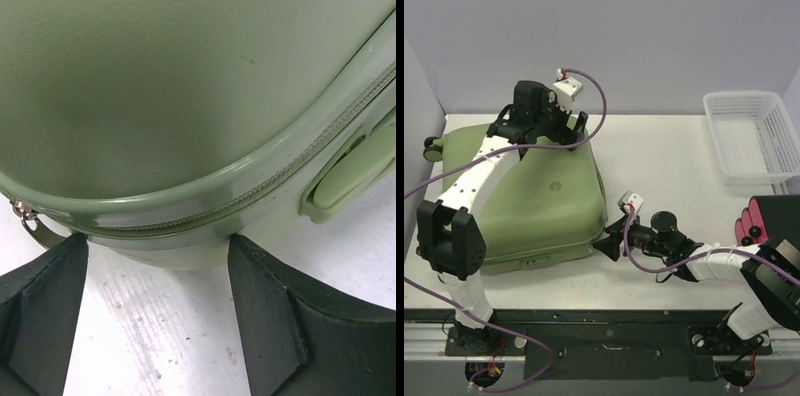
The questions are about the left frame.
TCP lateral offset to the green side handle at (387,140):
Right: 96 millimeters.
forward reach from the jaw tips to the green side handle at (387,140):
32 millimeters.
